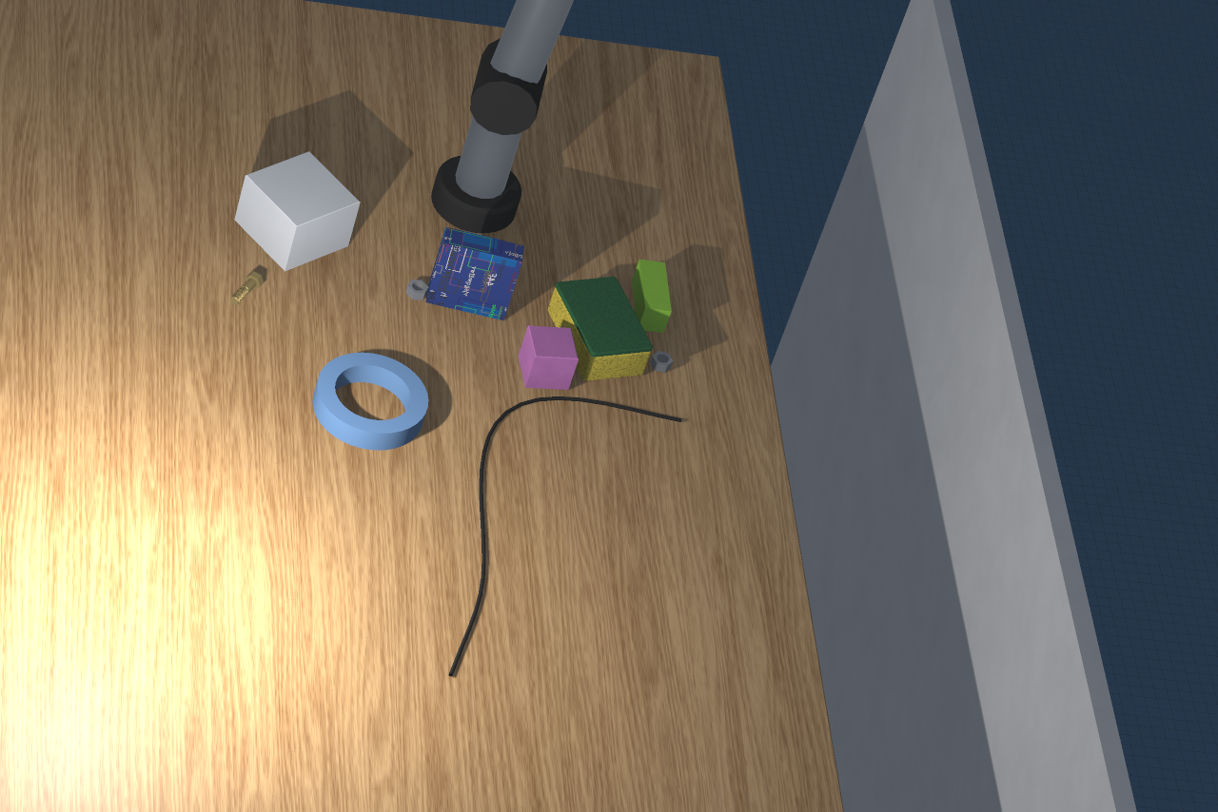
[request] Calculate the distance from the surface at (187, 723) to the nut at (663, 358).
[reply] My estimate is 0.74 m.
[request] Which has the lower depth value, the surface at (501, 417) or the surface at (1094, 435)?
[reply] The surface at (501, 417) is closer.
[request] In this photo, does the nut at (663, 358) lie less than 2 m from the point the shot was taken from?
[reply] No.
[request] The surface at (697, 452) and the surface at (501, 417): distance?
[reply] I'd say 0.20 m.
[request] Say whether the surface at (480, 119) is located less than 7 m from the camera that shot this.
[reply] Yes.
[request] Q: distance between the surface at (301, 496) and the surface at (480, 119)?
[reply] Approximately 0.48 m.
